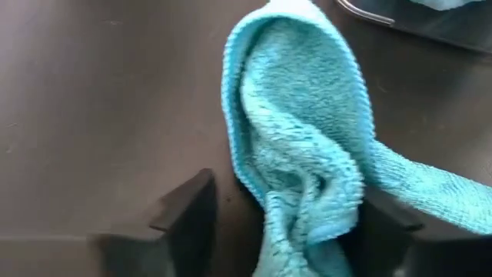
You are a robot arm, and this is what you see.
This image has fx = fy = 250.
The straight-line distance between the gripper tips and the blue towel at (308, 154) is 3 cm.
